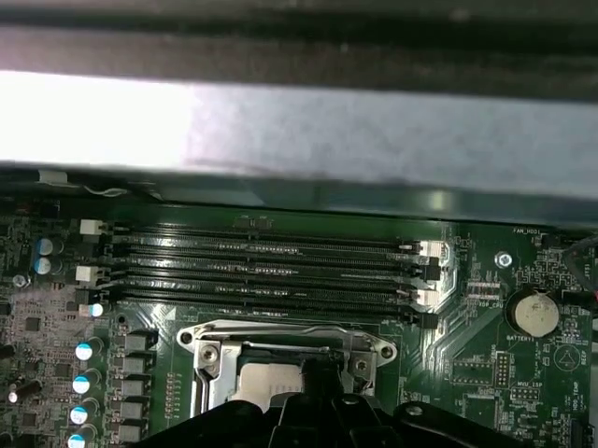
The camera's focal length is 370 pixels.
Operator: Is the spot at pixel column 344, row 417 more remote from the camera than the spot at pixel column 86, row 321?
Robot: No
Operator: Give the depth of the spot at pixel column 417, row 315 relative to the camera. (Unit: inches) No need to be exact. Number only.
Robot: 6
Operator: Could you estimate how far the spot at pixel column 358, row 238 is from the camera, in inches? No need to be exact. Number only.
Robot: 7
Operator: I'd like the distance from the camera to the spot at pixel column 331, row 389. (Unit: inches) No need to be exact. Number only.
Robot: 5
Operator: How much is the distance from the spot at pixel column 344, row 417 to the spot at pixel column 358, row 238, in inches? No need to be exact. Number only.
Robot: 3
